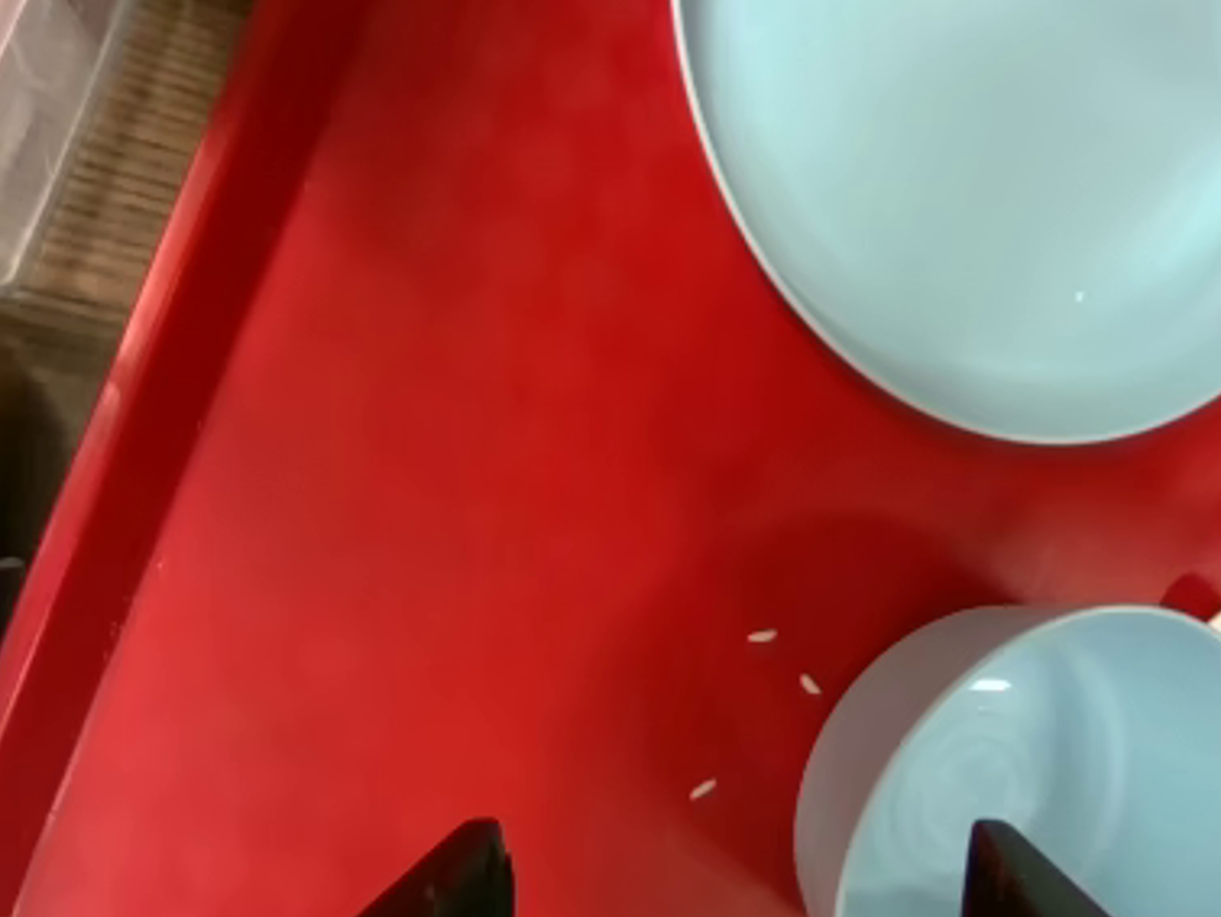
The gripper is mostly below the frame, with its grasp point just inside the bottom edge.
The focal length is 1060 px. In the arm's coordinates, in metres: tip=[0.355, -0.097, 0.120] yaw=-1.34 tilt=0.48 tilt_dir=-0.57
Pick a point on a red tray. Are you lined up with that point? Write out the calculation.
Red tray: pixel (490, 461)
Going straight down, the gripper lands at: (519, 591)
Error right in the image ≈ -0.005 m
Error up in the image ≈ 0.027 m
Image right, in the arm's axes = (cos(yaw), sin(yaw)) = (cos(-1.34), sin(-1.34)) = (0.229, -0.973)
Image up, in the arm's axes = (-sin(yaw), cos(yaw)) = (0.973, 0.229)
Move = error right × image right + error up × image up = -0.005 × (0.229, -0.973) + 0.027 × (0.973, 0.229) = (0.025, 0.011) m
New position = tip + move = (0.355, -0.097) + (0.025, 0.011) = (0.380, -0.086) m
Length of the move = √(0.025² + 0.011²) = 0.027 m
Lined up (within 0.02 m)? 0.027 ≥ 0.02, so no
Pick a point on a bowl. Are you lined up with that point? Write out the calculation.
Bowl: pixel (1073, 724)
Going straight down, the gripper lands at: (519, 591)
Error right in the image ≈ 0.138 m
Error up in the image ≈ -0.043 m
Image right, in the arm's axes = (cos(yaw), sin(yaw)) = (cos(-1.34), sin(-1.34)) = (0.229, -0.973)
Image up, in the arm's axes = (-sin(yaw), cos(yaw)) = (0.973, 0.229)
Move = error right × image right + error up × image up = 0.138 × (0.229, -0.973) + (-0.043) × (0.973, 0.229) = (-0.010, -0.144) m
New position = tip + move = (0.355, -0.097) + (-0.010, -0.144) = (0.345, -0.241) m
Length of the move = √((-0.010)² + (-0.144)²) = 0.144 m
Lined up (within 0.02 m)? 0.144 ≥ 0.02, so no
